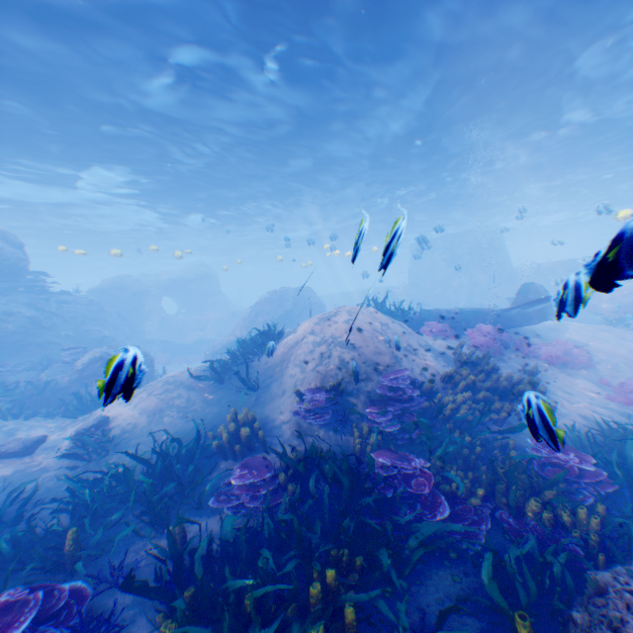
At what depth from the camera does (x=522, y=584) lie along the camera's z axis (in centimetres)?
414

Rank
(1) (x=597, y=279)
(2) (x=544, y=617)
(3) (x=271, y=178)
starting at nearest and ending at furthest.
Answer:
(1) (x=597, y=279) < (2) (x=544, y=617) < (3) (x=271, y=178)

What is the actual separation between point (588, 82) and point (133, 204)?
27726 millimetres

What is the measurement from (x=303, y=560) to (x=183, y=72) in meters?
14.9

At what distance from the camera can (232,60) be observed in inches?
439

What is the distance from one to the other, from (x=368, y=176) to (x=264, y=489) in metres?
21.0

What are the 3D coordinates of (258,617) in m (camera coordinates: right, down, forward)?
(-0.63, 3.30, 3.46)

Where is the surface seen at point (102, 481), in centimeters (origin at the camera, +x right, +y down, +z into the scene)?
(-453, 348, 670)

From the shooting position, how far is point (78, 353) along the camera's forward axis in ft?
48.3

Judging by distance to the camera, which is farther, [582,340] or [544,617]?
[582,340]

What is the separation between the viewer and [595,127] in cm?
1723

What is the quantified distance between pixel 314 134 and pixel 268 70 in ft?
15.4

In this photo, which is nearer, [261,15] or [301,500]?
[301,500]

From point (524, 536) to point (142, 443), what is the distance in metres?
8.47

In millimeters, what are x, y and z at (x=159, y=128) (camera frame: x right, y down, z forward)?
(-7314, -8790, 14766)

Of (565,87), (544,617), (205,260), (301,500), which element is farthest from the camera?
(205,260)

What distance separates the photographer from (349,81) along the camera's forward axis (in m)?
12.5

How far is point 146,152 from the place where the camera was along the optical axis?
16.8 m

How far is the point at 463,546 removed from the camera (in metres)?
4.84

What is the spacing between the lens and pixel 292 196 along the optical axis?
24.6 meters

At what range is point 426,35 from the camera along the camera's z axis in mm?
10609

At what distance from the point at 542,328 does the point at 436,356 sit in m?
9.39

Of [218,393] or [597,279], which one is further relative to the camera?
[218,393]
